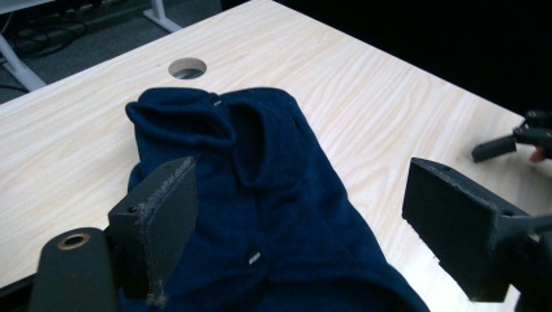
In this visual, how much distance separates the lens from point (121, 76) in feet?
1.17

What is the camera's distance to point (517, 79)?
929 mm

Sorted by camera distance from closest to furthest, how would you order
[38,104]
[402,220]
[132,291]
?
1. [132,291]
2. [402,220]
3. [38,104]

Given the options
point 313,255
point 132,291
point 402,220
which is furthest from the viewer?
point 402,220

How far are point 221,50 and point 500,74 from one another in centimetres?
100.5

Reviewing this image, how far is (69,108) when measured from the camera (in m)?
0.31

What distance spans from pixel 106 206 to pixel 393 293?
0.805ft

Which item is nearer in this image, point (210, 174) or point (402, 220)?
point (210, 174)

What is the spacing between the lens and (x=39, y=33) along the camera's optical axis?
58.51 inches

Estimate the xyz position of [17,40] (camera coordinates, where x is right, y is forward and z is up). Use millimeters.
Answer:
(-1314, 1430, 587)

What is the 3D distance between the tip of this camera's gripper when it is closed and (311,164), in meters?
0.17

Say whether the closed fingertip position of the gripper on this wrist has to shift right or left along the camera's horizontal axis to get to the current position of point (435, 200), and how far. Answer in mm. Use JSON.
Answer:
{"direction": "right", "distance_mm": 37}

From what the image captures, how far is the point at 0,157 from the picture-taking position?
10.53 inches

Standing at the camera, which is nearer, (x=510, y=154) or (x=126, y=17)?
(x=510, y=154)

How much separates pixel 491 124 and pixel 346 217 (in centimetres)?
26.7

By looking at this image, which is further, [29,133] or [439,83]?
[439,83]

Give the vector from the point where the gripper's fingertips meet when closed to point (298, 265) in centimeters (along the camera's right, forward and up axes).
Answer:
(0.8, 10.3, -7.7)

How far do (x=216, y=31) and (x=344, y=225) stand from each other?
0.36m

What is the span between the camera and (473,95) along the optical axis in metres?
0.40

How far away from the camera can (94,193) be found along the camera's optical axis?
0.26 metres

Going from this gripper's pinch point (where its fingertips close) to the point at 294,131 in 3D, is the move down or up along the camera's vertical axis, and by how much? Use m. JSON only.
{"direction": "up", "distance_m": 0.029}

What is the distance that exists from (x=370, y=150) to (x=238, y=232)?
0.579 feet

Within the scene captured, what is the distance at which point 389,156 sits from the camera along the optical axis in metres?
0.32

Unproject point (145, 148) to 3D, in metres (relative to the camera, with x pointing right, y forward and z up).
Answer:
(-0.105, 0.225, 0.006)

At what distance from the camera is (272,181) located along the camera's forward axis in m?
0.24

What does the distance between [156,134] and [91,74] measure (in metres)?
0.21

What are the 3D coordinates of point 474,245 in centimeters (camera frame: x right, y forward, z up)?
(4.9, 6.9, -2.2)
